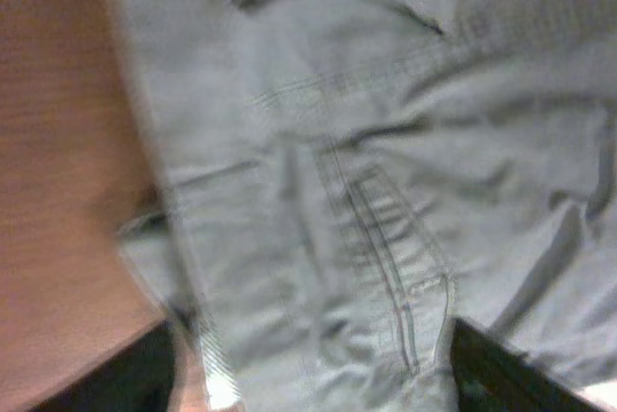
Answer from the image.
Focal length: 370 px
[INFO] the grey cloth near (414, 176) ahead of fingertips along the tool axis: 6.2 inches.
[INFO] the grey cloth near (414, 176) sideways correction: 2.6 inches right.
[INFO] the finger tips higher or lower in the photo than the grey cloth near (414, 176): Lower.
